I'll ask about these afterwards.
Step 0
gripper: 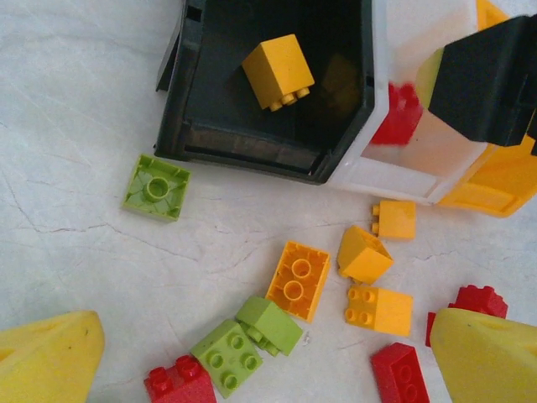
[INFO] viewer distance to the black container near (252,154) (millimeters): 208
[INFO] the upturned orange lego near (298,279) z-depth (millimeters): 226
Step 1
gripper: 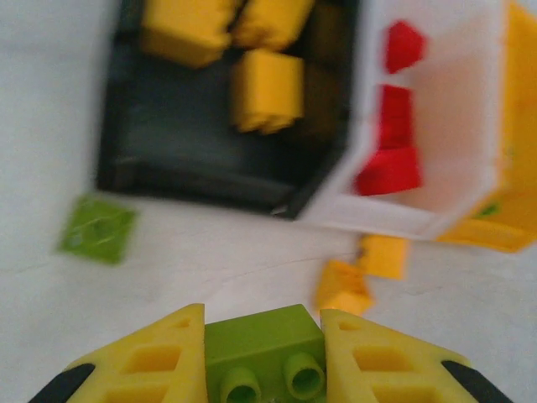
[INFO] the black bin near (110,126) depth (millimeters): 137
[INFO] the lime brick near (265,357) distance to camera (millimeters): 76
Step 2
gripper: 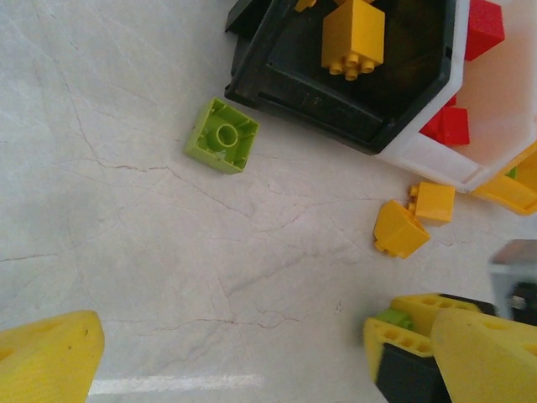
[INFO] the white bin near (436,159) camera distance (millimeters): 254
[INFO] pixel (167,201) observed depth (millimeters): 188
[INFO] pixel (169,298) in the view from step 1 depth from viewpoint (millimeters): 204
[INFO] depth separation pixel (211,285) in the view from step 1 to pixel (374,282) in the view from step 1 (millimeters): 58
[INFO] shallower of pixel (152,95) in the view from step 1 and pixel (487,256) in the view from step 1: pixel (152,95) in the view from step 1
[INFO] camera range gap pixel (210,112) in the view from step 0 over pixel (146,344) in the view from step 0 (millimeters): 38
